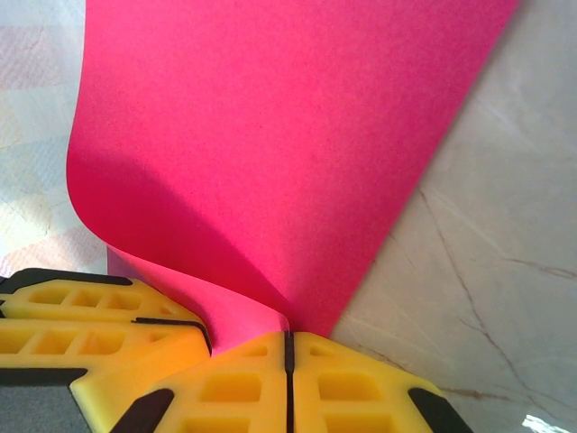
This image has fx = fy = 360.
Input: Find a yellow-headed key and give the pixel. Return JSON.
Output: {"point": null}
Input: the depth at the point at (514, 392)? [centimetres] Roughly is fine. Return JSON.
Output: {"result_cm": 6}
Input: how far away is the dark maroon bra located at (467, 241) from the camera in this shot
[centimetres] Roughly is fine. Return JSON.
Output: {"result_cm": null}
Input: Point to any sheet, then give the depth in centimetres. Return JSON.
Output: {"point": [270, 135], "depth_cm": 7}
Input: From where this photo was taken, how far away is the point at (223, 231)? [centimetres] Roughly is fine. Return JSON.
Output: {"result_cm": 9}
